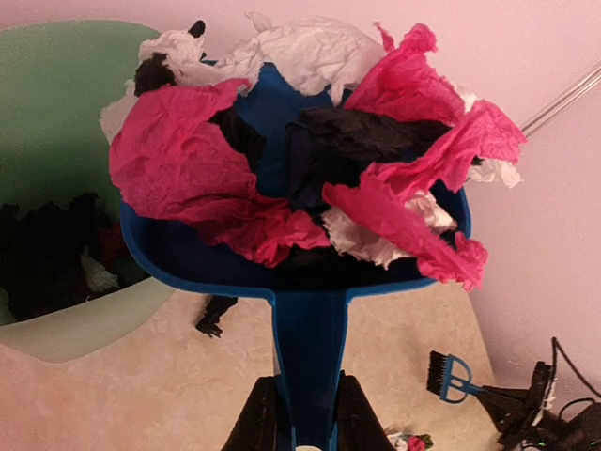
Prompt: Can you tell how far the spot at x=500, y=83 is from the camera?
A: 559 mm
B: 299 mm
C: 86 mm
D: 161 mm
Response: A: 559 mm

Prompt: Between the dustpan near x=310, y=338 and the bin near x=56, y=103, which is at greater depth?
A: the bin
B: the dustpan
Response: A: the bin

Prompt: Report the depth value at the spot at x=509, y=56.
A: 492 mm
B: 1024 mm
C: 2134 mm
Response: A: 492 mm

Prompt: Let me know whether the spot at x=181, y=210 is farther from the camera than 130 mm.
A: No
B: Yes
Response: A: No

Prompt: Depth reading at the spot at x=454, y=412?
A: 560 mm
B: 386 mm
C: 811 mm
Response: A: 560 mm

